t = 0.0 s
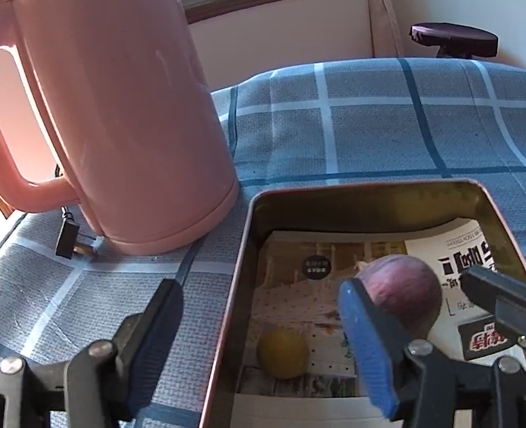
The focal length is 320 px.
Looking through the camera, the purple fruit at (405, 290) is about 13 cm away.
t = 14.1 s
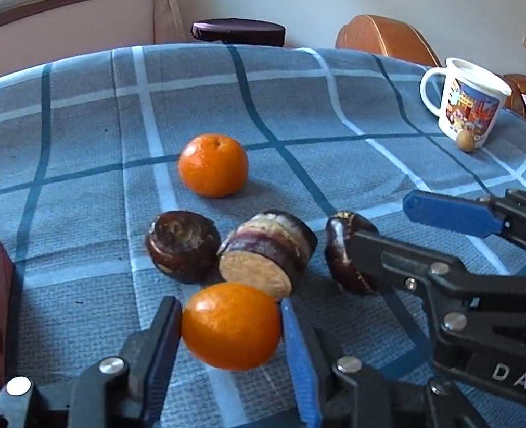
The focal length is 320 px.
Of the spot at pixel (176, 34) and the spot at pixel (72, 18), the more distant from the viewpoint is the spot at pixel (176, 34).
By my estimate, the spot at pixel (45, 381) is 11 cm from the camera.
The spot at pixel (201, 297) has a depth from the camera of 12 cm.
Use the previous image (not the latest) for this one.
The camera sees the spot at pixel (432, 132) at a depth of 30 cm.
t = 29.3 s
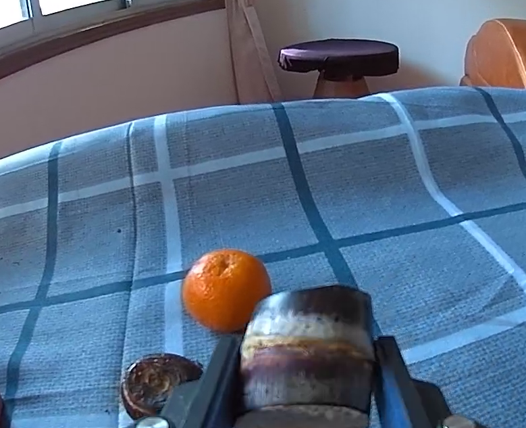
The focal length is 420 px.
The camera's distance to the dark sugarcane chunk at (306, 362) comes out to 9 cm.
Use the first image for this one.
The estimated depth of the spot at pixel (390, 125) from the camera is 31 cm.
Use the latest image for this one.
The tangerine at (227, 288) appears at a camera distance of 20 cm.
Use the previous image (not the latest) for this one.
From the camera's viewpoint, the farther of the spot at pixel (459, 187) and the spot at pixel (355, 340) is the spot at pixel (459, 187).
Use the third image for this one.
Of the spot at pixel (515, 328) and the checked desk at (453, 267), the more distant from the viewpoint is the checked desk at (453, 267).
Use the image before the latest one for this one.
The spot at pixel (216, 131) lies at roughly 29 cm from the camera.
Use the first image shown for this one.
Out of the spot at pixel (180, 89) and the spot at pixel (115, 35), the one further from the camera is the spot at pixel (180, 89).
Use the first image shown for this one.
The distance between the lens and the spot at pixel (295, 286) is 20 cm.
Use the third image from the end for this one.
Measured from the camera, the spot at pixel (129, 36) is 16 cm away.
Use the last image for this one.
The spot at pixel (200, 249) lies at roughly 29 cm from the camera.
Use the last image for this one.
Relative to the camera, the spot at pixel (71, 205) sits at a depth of 32 cm.
